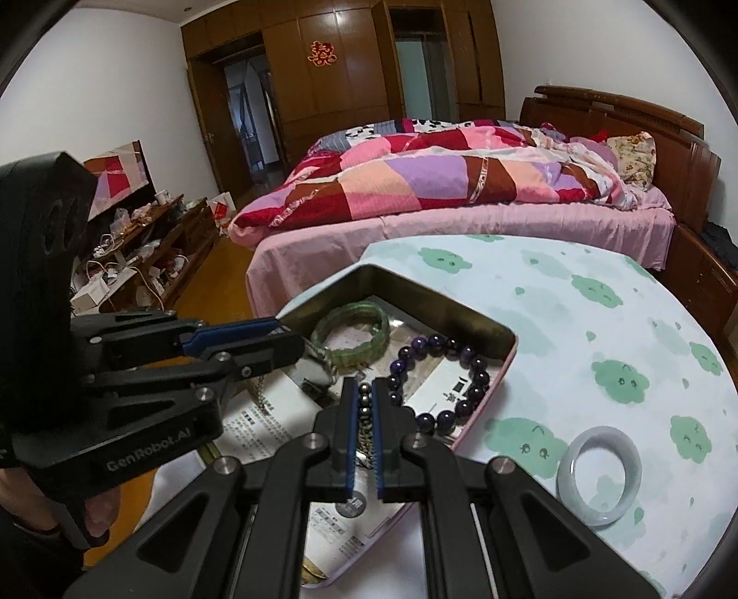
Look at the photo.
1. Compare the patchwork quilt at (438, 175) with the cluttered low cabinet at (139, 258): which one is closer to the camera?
the patchwork quilt
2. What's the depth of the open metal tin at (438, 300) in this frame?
212 millimetres
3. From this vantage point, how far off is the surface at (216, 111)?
2438 millimetres
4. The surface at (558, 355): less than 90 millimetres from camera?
no
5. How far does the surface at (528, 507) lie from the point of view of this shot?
50 millimetres
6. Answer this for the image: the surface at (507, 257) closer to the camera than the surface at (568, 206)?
yes
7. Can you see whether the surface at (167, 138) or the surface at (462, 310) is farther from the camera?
the surface at (167, 138)
